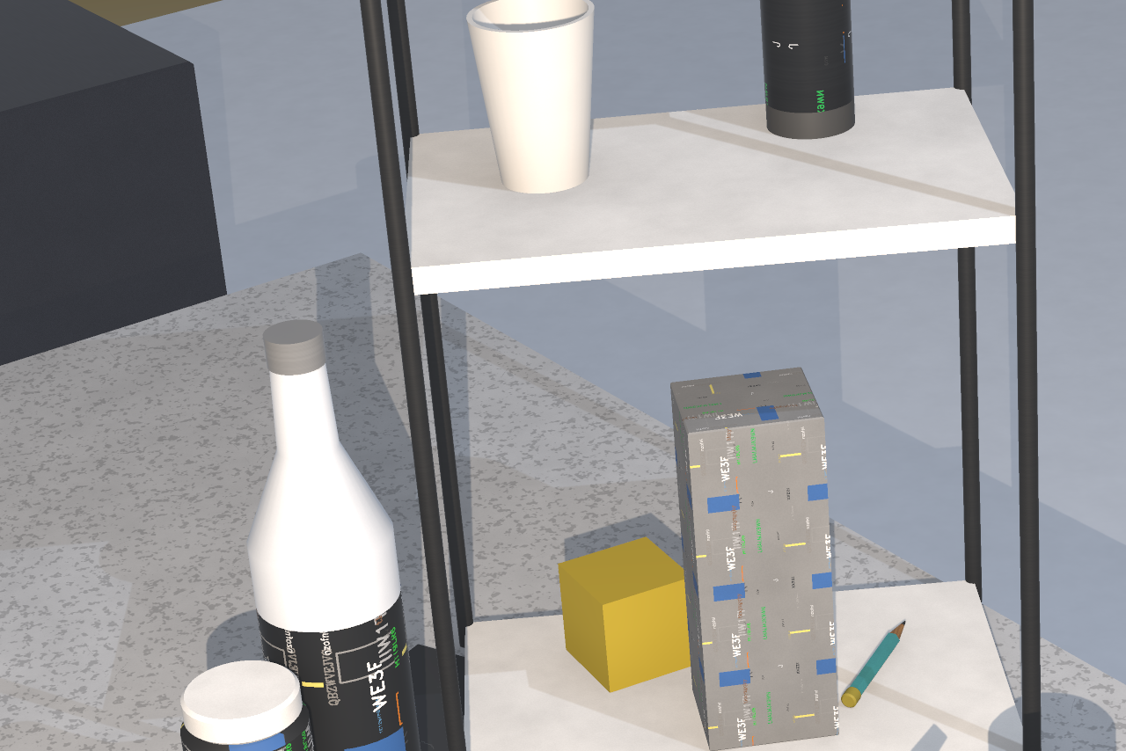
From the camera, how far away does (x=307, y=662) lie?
4.621 ft

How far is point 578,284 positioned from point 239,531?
8.792 ft

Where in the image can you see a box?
(756, 557)

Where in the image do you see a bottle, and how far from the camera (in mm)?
(328,565), 1384 mm

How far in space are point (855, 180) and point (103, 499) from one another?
69.5cm

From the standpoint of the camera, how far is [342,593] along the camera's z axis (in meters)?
1.392

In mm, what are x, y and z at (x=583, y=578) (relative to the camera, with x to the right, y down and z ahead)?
(12, 117, 1586)

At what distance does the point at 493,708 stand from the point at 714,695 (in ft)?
0.476

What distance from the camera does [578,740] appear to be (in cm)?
153.7

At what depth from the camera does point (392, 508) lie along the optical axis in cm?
184.7

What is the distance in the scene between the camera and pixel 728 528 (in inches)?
57.45

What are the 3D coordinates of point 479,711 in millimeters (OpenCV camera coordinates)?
(-48, 193, 1574)

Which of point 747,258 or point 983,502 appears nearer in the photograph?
point 747,258

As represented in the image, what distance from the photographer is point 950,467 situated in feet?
12.462

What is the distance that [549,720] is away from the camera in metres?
1.559

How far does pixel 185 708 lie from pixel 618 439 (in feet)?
1.952

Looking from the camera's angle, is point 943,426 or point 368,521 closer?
point 368,521

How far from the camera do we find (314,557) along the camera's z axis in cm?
138.4

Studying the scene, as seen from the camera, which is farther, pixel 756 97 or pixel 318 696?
pixel 756 97
